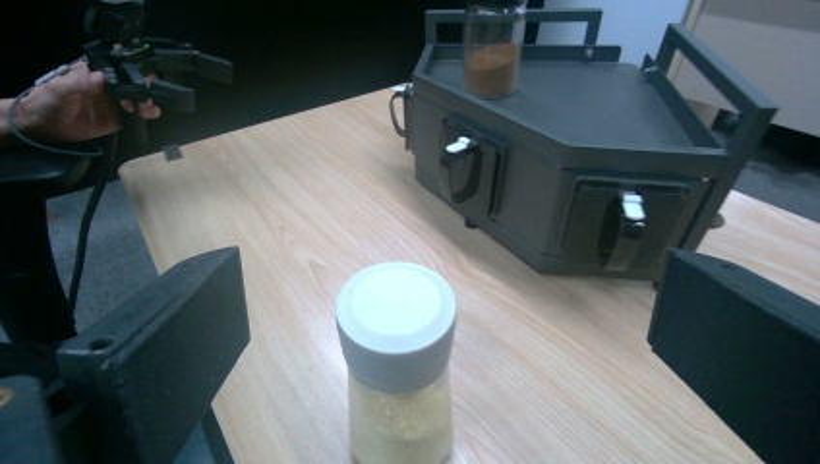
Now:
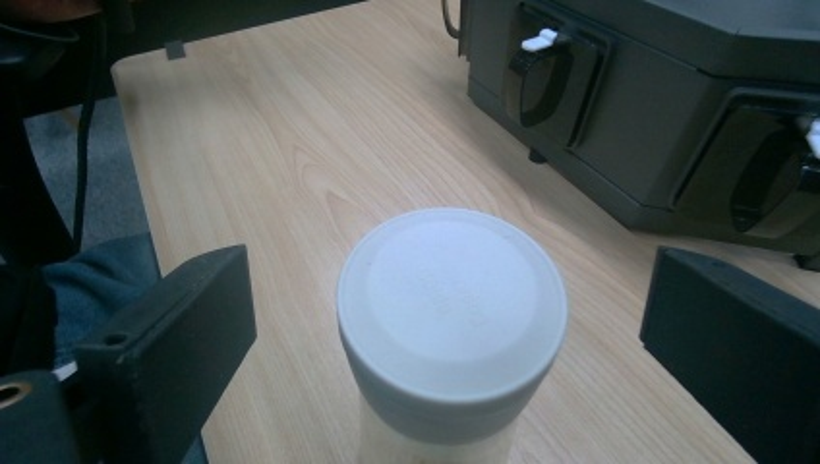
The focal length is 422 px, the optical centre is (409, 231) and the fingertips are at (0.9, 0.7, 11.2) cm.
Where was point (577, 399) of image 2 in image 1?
[503, 395]
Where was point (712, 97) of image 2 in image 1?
[566, 181]
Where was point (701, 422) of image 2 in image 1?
[588, 402]
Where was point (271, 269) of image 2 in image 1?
[270, 322]
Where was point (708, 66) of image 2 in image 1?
[559, 163]
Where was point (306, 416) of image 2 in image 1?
[307, 426]
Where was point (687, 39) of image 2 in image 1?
[546, 145]
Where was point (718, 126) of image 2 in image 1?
[575, 199]
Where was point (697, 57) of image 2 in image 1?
[552, 157]
